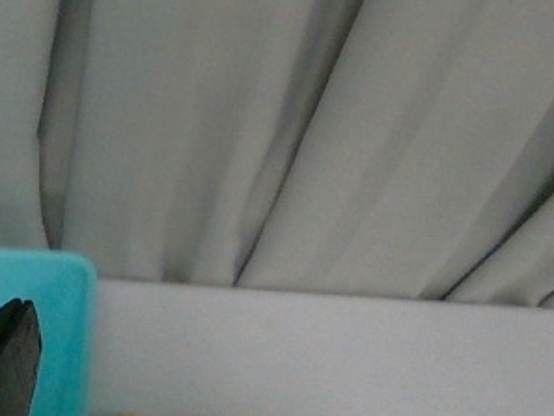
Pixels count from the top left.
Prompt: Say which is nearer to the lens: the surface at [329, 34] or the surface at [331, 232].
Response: the surface at [329, 34]

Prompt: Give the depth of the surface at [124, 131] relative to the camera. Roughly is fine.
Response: 38 cm

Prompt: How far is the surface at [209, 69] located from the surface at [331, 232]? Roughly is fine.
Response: 14 cm

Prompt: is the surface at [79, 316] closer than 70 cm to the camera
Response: yep

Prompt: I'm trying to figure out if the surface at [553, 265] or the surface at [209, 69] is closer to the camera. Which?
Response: the surface at [209, 69]

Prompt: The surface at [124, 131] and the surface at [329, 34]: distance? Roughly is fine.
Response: 11 cm

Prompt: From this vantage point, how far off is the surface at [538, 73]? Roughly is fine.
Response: 37 cm

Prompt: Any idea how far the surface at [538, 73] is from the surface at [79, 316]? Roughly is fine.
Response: 25 cm

